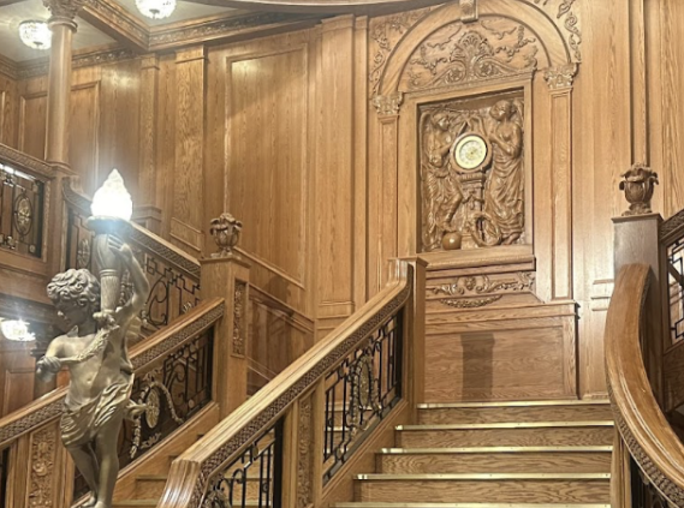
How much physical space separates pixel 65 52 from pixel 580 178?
4.70 metres

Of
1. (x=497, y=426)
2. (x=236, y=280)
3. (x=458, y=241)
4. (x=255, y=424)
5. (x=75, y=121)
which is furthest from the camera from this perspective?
(x=75, y=121)

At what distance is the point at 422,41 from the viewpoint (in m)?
9.63

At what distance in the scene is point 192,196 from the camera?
10.3 m

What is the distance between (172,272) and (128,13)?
3188 millimetres

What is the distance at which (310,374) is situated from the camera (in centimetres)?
569

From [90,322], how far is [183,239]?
5880 millimetres

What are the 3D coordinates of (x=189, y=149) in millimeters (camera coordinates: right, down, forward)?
(-1521, -1032, 10395)

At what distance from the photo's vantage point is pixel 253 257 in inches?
342

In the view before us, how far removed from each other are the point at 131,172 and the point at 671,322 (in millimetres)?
6054

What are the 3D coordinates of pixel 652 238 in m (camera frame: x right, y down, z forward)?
(1.87, -0.09, 6.04)

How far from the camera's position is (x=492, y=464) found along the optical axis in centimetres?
600

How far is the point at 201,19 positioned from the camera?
10.5 metres

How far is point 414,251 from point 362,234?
1.76ft

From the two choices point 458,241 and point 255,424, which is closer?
point 255,424

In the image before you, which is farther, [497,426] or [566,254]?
[566,254]

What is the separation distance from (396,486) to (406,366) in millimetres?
1233

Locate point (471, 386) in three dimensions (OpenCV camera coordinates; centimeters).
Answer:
(110, 112, 848)

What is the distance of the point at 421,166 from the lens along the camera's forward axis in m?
9.44

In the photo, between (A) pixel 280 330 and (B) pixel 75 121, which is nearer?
(A) pixel 280 330

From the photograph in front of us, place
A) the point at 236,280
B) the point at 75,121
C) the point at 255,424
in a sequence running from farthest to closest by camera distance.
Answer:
the point at 75,121 > the point at 236,280 > the point at 255,424

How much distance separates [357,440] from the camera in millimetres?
6197

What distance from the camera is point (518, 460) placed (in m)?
5.94
